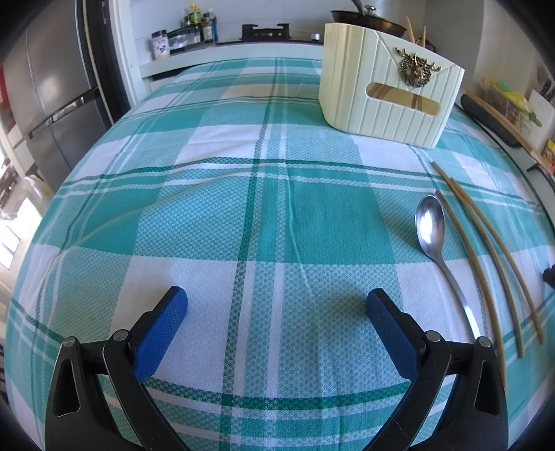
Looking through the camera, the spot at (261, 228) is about 138 mm away.
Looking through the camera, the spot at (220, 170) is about 172 mm away.
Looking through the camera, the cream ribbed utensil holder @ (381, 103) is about 178 mm away.
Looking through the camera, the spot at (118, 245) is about 128 mm away.
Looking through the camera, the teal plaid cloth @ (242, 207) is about 148 mm away.
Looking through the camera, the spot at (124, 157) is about 196 mm away.
